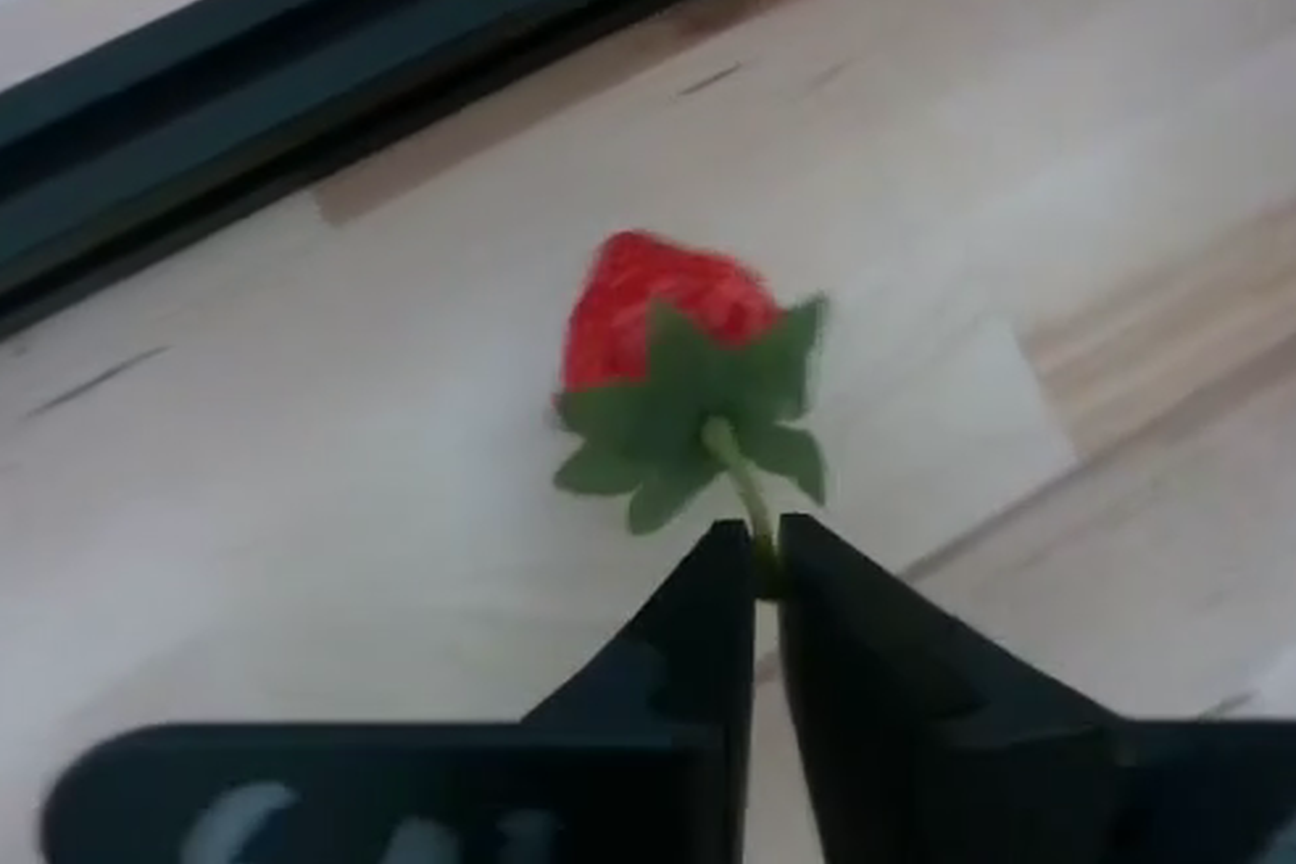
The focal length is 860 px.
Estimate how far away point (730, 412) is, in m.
0.110
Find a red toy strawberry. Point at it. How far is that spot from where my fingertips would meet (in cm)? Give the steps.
Where the fingertips would meet: pixel (759, 555), depth: about 11.0 cm
Red toy strawberry: pixel (659, 320), depth: about 10.9 cm
Ahead = object depth - fingertip depth = 10.9 - 11.0 = -0.1 cm
Right of the fingertips: about -1.3 cm
Down from the fingertips: about -3.0 cm
Total distance = sqrt(ahead^2 + right^2 + down^2) = sqrt((-0.1)^2 + (-1.3)^2 + (-3.0)^2) = 3.3 cm
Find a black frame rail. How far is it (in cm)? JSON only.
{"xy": [225, 138], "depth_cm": 11.1}
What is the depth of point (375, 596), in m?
0.123
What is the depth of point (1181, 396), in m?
0.136
